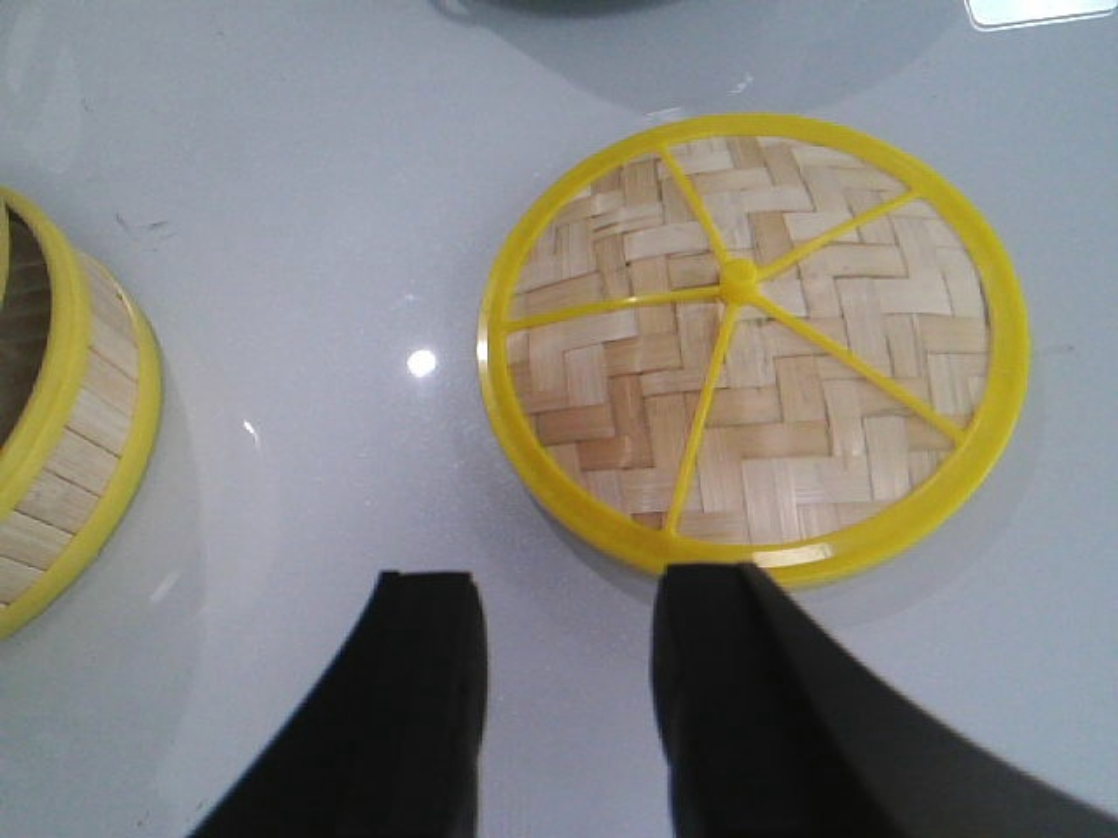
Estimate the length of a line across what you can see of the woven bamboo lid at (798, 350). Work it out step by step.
Actual size: about 21.6 cm
Edge pixels: (481, 326), (1026, 368)
Size in the image = sqrt((1026 - 481)^2 + (368 - 326)^2) = 547 px
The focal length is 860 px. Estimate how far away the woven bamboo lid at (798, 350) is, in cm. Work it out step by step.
Depth = focal length * actual size / size in the image = 860 * 21.6 / 547 = 34.0 cm
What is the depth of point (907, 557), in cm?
32.5
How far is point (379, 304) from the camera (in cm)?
40.9
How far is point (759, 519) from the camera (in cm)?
31.5
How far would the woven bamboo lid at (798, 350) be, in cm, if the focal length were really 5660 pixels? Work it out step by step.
Depth = focal length * actual size / size in the image = 5660 * 21.6 / 547 = 223.5 cm
